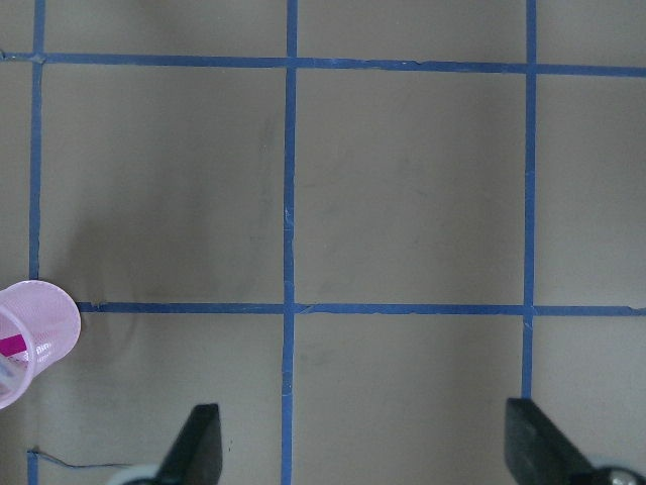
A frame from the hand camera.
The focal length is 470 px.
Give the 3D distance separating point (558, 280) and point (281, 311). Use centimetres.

about 27.7cm

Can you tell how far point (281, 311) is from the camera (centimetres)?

about 45.9cm

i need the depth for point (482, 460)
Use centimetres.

about 46.7cm

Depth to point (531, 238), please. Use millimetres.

about 465mm

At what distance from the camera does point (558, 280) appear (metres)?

about 0.467m

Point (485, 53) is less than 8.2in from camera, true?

no

